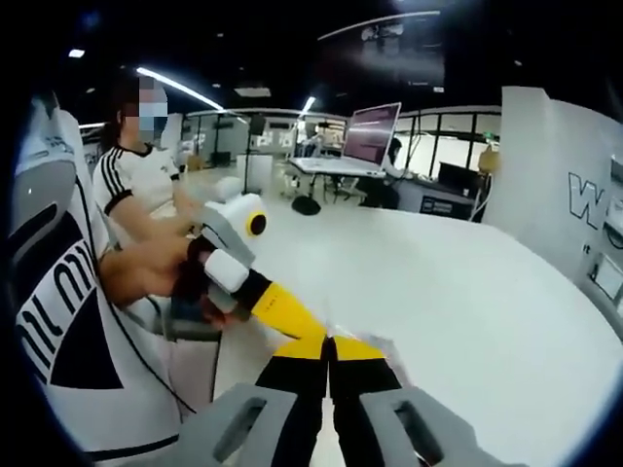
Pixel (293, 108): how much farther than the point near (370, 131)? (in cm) 429.0 cm
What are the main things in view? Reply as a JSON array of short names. ["seated person", "white and black chair", "large screen", "table", "white wall", "ceiling lights", "gripper"]
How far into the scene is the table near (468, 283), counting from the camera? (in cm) 33.1 cm
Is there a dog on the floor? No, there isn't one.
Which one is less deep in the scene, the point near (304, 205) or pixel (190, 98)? the point near (304, 205)
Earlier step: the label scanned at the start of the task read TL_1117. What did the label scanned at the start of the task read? TL_1117
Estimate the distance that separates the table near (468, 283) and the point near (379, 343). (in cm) 26.2 cm
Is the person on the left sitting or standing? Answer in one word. Sitting
